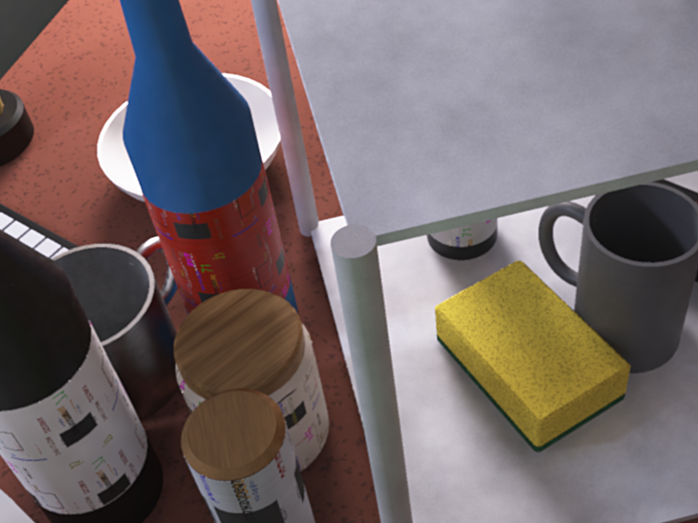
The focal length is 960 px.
Question: Compute the depth of the jar at pixel <255, 359> in camera coordinates.
1: 54.1 centimeters
2: 15.9 centimeters
3: 29.3 centimeters
Answer: 1: 54.1 centimeters

Question: How far is the mug at pixel <626, 288> from me, looking through this camera?
1: 56.5 centimeters
2: 19.8 centimeters
3: 33.5 centimeters
Answer: 1: 56.5 centimeters

Question: Which one is closer to the lens, the point at <588, 426> or the can at pixel <250, 478>, in this image?
1: the point at <588, 426>
2: the can at pixel <250, 478>
Answer: 2: the can at pixel <250, 478>

Question: Depth estimate for the point at <574, 519>, please.
1: 26.2 centimeters
2: 120.7 centimeters
3: 12.2 centimeters
4: 56.2 centimeters
Answer: 4: 56.2 centimeters

Question: Which of these two is further from the camera: the point at <677, 178>, the bottle at pixel <195, 151>?
1: the bottle at pixel <195, 151>
2: the point at <677, 178>
Answer: 2: the point at <677, 178>

Question: Say whether the point at <234, 497> sits closer to the lens than the point at <346, 355> does.
1: No
2: Yes
Answer: 2: Yes

Question: Taking the point at <630, 473> as the reference, how far behind it is the point at <12, 234> in depth?
1: 31.3 centimeters
2: 18.2 centimeters
Answer: 2: 18.2 centimeters

Question: In the actual world, the point at <630, 473> is how far from the mug at pixel <626, 288>?
1: 11.3 centimeters
2: 24.3 centimeters
Answer: 1: 11.3 centimeters

